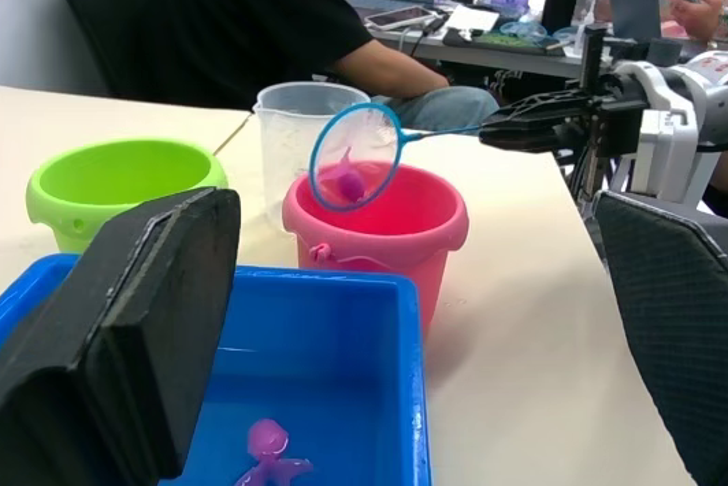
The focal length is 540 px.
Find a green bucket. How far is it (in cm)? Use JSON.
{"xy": [84, 186], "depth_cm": 34.5}
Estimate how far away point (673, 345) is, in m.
0.07
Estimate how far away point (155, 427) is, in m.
0.06
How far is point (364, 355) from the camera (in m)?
0.28
